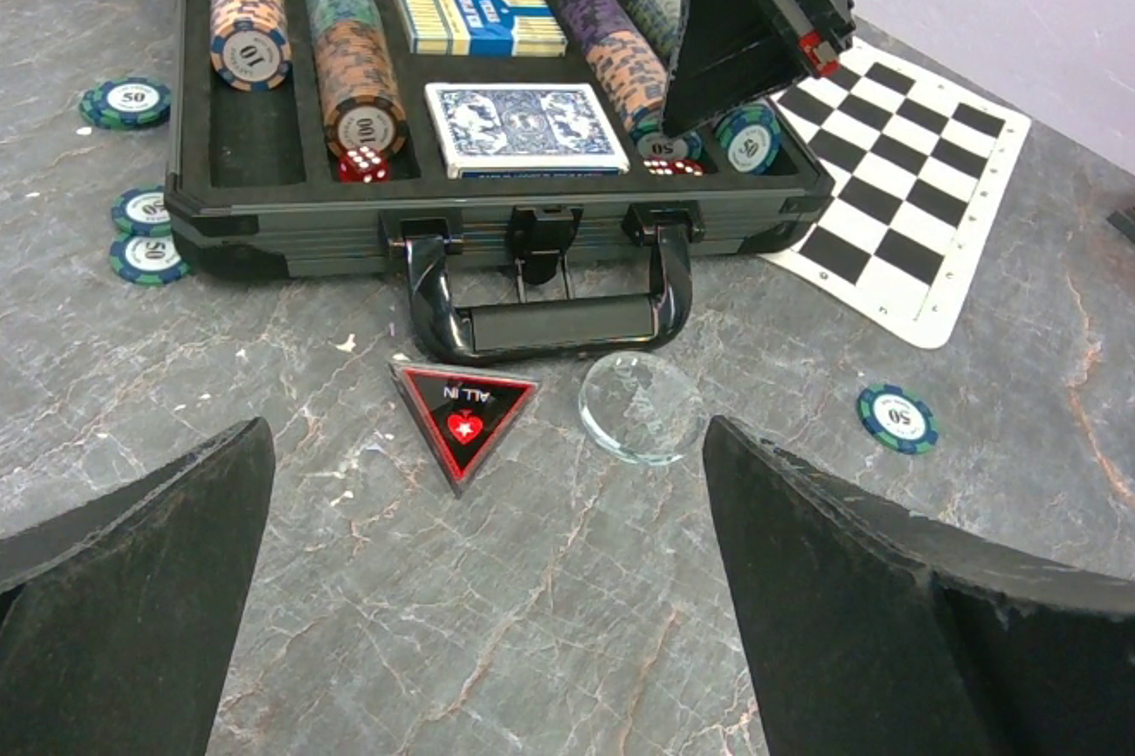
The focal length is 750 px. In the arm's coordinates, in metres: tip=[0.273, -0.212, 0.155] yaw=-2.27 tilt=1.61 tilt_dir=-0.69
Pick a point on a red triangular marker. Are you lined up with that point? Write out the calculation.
Red triangular marker: pixel (464, 402)
Where the gripper would land if lowered straight down: (431, 676)
Gap right in the image ≈ 0.007 m
Gap up in the image ≈ 0.110 m
Image right, in the arm's axes = (cos(yaw), sin(yaw)) = (cos(-2.27), sin(-2.27)) = (-0.644, -0.765)
Image up, in the arm's axes = (-sin(yaw), cos(yaw)) = (0.765, -0.644)
Move = gap right × image right + gap up × image up = 0.007 × (-0.644, -0.765) + 0.110 × (0.765, -0.644) = (0.080, -0.076) m
New position = tip + move = (0.273, -0.212) + (0.080, -0.076) = (0.353, -0.288) m
Length of the move = √(0.080² + (-0.076)²) = 0.110 m
Lined up (within 0.02 m)? 0.110 ≥ 0.02, so no
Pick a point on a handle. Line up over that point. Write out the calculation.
Handle: pixel (479, 334)
Where the gripper would land if lowered straight down: (431, 676)
Gap right in the image ≈ 0.011 m
Gap up in the image ≈ 0.137 m
Image right, in the arm's axes = (cos(yaw), sin(yaw)) = (cos(-2.27), sin(-2.27)) = (-0.644, -0.765)
Image up, in the arm's axes = (-sin(yaw), cos(yaw)) = (0.765, -0.644)
Move = gap right × image right + gap up × image up = 0.011 × (-0.644, -0.765) + 0.137 × (0.765, -0.644) = (0.098, -0.097) m
New position = tip + move = (0.273, -0.212) + (0.098, -0.097) = (0.371, -0.309) m
Length of the move = √(0.098² + (-0.097)²) = 0.138 m
Lined up before the move (within 0.02 m)? 0.138 ≥ 0.02, so no
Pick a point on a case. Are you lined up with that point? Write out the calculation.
Case: pixel (271, 223)
Where the gripper would land if lowered straight down: (431, 676)
Gap right in the image ≈ -0.082 m
Gap up in the image ≈ 0.164 m
Image right, in the arm's axes = (cos(yaw), sin(yaw)) = (cos(-2.27), sin(-2.27)) = (-0.644, -0.765)
Image up, in the arm's axes = (-sin(yaw), cos(yaw)) = (0.765, -0.644)
Move = gap right × image right + gap up × image up = -0.082 × (-0.644, -0.765) + 0.164 × (0.765, -0.644) = (0.178, -0.043) m
New position = tip + move = (0.273, -0.212) + (0.178, -0.043) = (0.451, -0.255) m
Length of the move = √(0.178² + (-0.043)²) = 0.183 m
Lined up (within 0.02 m)? 0.183 ≥ 0.02, so no
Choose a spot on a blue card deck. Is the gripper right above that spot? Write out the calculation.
Blue card deck: pixel (515, 128)
Where the gripper would land if lowered straight down: (431, 676)
Gap right in the image ≈ 0.022 m
Gap up in the image ≈ 0.237 m
Image right, in the arm's axes = (cos(yaw), sin(yaw)) = (cos(-2.27), sin(-2.27)) = (-0.644, -0.765)
Image up, in the arm's axes = (-sin(yaw), cos(yaw)) = (0.765, -0.644)
Move = gap right × image right + gap up × image up = 0.022 × (-0.644, -0.765) + 0.237 × (0.765, -0.644) = (0.167, -0.169) m
New position = tip + move = (0.273, -0.212) + (0.167, -0.169) = (0.440, -0.381) m
Length of the move = √(0.167² + (-0.169)²) = 0.238 m
Lined up (within 0.02 m)? 0.238 ≥ 0.02, so no
